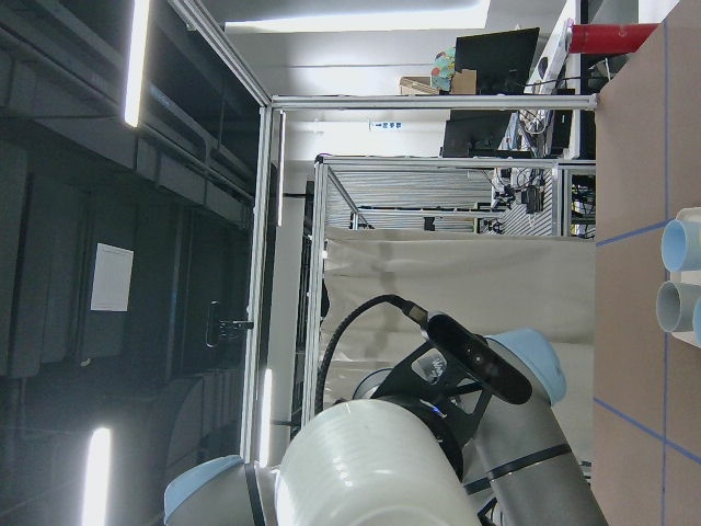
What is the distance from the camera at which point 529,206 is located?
7.258 ft

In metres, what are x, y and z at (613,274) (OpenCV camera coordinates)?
(0.616, 0.031, 1.190)

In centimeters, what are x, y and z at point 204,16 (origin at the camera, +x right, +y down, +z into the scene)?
(-30.1, -50.0, 103.4)

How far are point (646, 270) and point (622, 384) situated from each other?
270mm

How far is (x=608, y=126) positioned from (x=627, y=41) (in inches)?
7.76

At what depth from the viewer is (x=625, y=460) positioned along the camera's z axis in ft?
3.527

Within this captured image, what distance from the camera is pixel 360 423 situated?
24.7 centimetres

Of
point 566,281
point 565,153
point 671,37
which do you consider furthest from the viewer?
point 565,153

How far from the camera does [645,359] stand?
1005 mm

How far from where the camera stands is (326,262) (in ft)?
6.606

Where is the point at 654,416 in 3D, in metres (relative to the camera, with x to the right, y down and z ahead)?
(0.571, 0.293, 0.952)

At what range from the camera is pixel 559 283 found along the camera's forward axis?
1.851m

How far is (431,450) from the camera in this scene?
23.9 cm

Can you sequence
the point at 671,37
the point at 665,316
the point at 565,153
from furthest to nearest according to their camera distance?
the point at 565,153 > the point at 671,37 > the point at 665,316

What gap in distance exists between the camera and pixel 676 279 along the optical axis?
883mm

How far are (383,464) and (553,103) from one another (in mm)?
1353

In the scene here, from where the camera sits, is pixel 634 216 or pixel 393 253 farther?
pixel 393 253

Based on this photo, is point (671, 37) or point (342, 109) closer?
point (671, 37)

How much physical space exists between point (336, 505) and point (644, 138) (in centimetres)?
110.2

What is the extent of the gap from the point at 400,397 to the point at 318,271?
1.642 meters

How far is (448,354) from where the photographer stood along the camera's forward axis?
1.119ft

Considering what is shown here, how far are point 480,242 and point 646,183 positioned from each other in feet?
2.902

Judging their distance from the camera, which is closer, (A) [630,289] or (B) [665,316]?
(B) [665,316]
